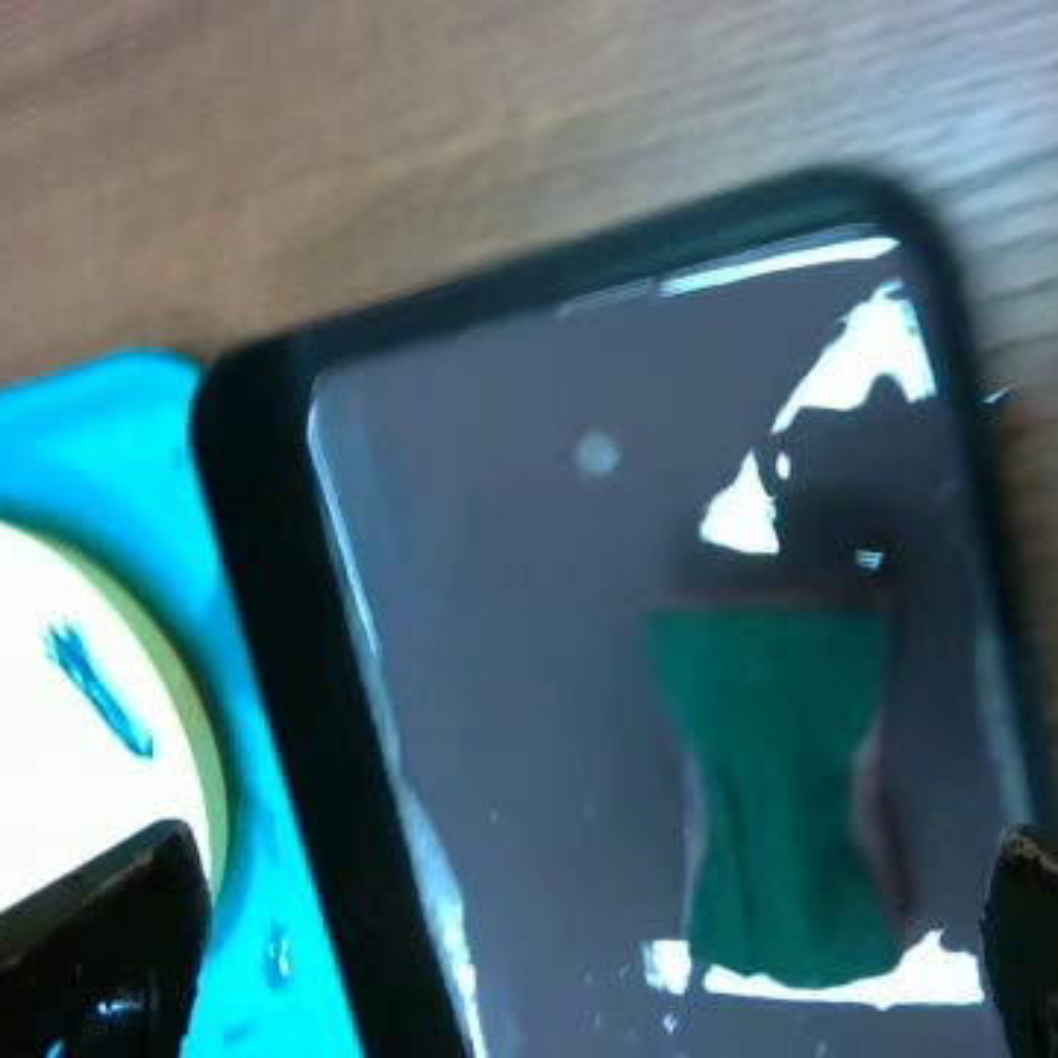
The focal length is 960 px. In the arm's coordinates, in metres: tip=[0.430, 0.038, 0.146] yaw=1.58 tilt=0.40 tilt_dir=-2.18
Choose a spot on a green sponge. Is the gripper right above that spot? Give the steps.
Green sponge: at (771, 671)
Spot straight below the gripper: (793, 553)
Error right in the image ≈ -0.001 m
Error up in the image ≈ -0.023 m
Image right, in the arm's axes = (cos(yaw), sin(yaw)) = (cos(1.58), sin(1.58)) = (-0.009, 1.000)
Image up, in the arm's axes = (-sin(yaw), cos(yaw)) = (-1.000, -0.009)
Move = error right × image right + error up × image up = -0.001 × (-0.009, 1.000) + (-0.023) × (-1.000, -0.009) = (0.023, -0.001) m
Goal = tip + move = (0.430, 0.038) + (0.023, -0.001) = (0.453, 0.037) m
Length of the move = √(0.023² + (-0.001)²) = 0.023 m
Lined up (within 0.02 m)? 0.023 ≥ 0.02, so no
